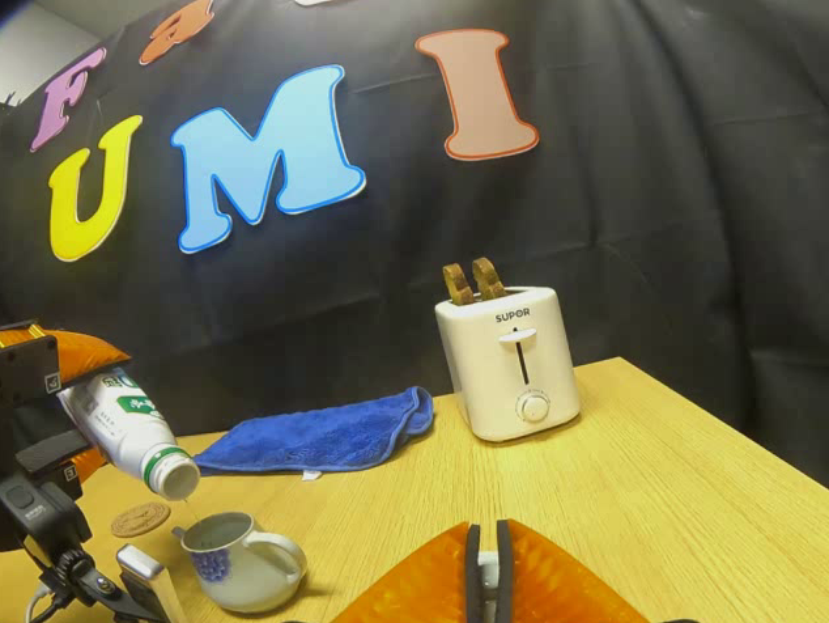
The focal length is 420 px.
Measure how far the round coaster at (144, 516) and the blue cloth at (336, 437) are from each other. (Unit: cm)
28.5

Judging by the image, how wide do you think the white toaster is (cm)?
12.4

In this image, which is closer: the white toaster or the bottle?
bottle

